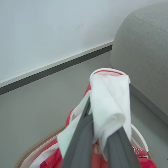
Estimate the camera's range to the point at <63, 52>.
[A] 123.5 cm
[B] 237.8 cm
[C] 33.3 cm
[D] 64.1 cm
D
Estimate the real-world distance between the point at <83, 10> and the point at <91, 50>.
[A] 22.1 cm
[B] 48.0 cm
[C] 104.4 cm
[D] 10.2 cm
A
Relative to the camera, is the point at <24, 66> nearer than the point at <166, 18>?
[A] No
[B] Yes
A
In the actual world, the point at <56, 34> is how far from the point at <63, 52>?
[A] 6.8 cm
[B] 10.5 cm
B
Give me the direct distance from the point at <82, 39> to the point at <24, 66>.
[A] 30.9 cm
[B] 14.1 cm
A
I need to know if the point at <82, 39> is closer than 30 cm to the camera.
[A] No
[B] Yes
A
